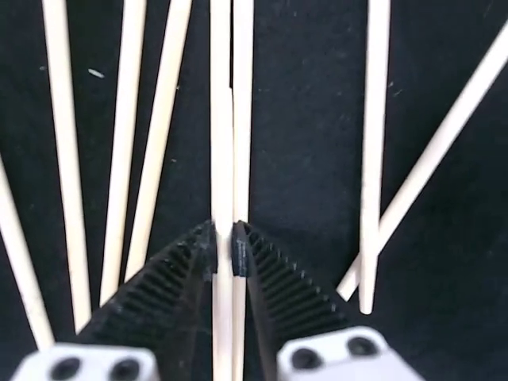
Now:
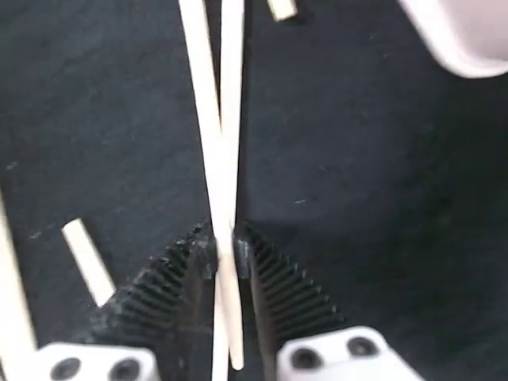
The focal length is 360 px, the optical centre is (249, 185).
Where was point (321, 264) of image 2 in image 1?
[410, 249]
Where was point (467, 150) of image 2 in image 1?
out of view
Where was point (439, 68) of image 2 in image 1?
out of view
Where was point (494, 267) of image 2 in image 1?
out of view
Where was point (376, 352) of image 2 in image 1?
on the gripper
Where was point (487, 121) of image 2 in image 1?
out of view
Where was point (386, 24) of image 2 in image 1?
out of view
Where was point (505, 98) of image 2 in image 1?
out of view
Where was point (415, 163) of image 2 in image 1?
out of view
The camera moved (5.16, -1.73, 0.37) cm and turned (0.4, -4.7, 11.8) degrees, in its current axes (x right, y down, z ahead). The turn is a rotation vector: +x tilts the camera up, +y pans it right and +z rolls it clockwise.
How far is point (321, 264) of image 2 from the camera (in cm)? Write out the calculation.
In image 1: (410, 249)
Lens distortion: small
Corrected for the turn = (410, 249) rotated by (-0.4, 4.7, -11.8) degrees = (457, 215)
Parallax in x = 457 - 321 = 136 px
Pixels from centre = 457 - 249 = 208 px
Depth = (focal length × move right - pixels from centre × move ahead) / parallax = (360 × 5.16 - 208 × 0.37) / 136 = (1857.6 - 76.96) / 136 = 1780.64 / 136 = 13.1 cm
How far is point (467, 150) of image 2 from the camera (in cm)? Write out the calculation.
In image 1: out of view, so can't triangulate
Estimated depth ≈ 12.1 cm
